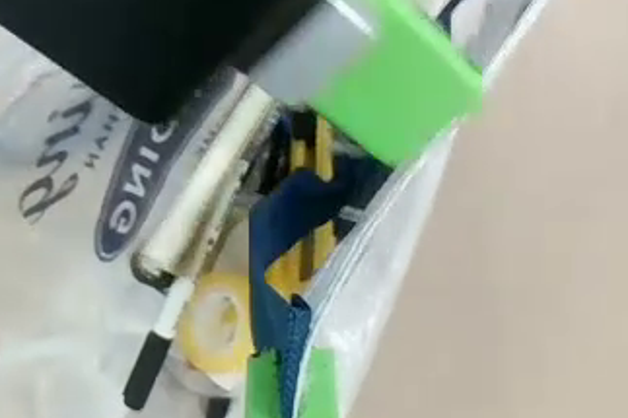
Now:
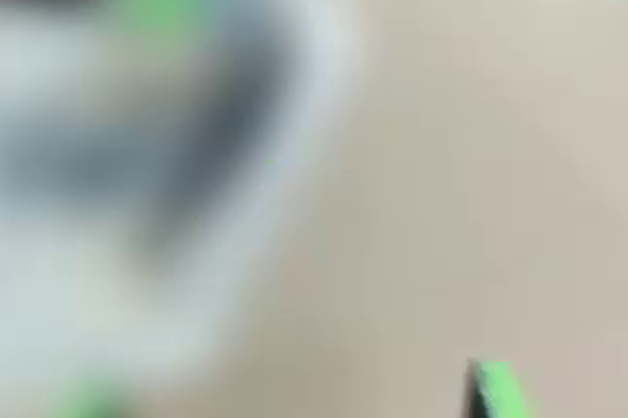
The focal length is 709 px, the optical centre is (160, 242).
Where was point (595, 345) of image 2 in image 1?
out of view
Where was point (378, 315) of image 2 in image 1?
[519, 384]
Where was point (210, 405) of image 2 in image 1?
out of view
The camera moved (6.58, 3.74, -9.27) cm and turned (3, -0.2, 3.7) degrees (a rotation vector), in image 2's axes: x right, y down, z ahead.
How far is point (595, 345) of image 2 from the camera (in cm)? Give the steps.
Same point in image 1: out of view, so can't triangulate
Depth by eye ~ 41.4 cm
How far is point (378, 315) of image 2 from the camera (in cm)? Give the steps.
Same point in image 1: (519, 384)
Lens distortion: too large to triangulate
Depth by eye ~ 44.5 cm
